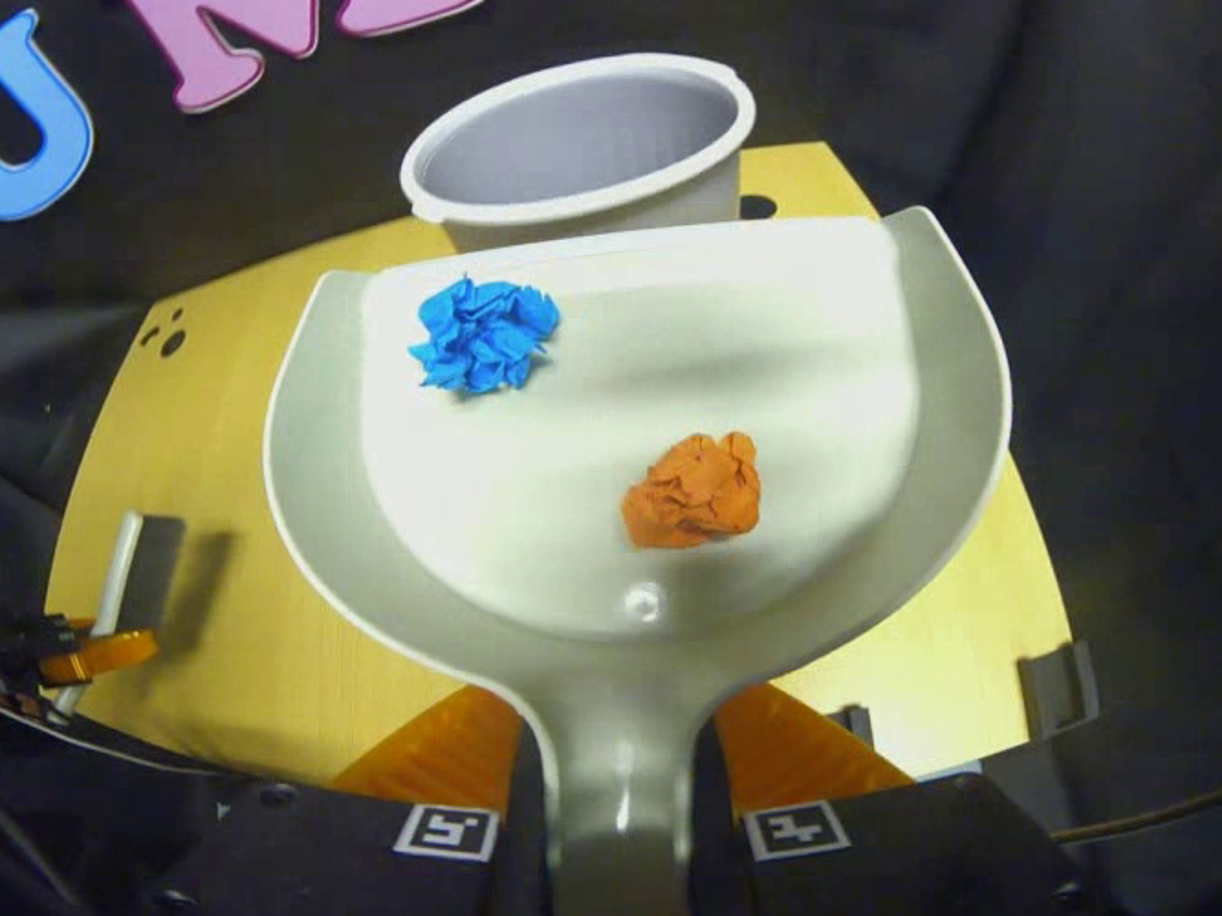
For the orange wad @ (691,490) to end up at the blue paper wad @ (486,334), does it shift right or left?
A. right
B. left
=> B
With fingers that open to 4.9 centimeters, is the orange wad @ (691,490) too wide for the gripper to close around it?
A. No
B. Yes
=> A
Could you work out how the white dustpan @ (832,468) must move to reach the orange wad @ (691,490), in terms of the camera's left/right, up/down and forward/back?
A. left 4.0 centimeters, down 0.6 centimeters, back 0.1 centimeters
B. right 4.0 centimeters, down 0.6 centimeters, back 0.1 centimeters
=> A
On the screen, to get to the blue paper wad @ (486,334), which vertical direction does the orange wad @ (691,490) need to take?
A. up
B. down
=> A
